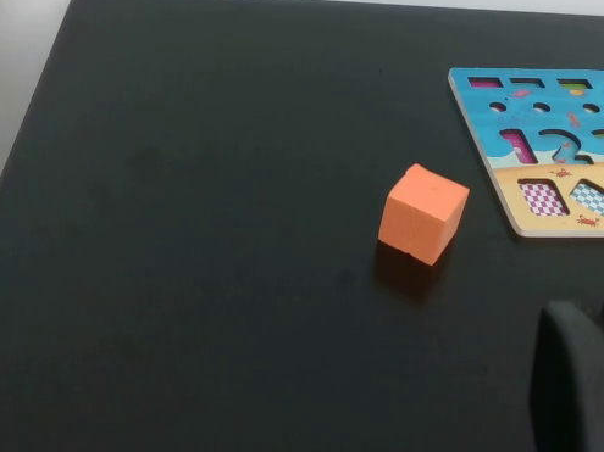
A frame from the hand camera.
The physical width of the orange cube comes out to 41 millimeters.
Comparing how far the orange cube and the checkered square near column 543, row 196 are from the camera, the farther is the checkered square.
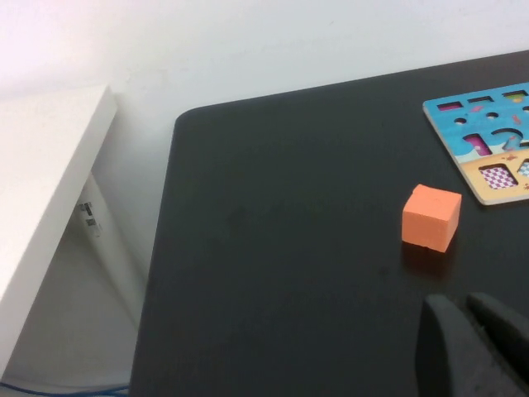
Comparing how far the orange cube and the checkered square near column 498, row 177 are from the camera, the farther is the checkered square.
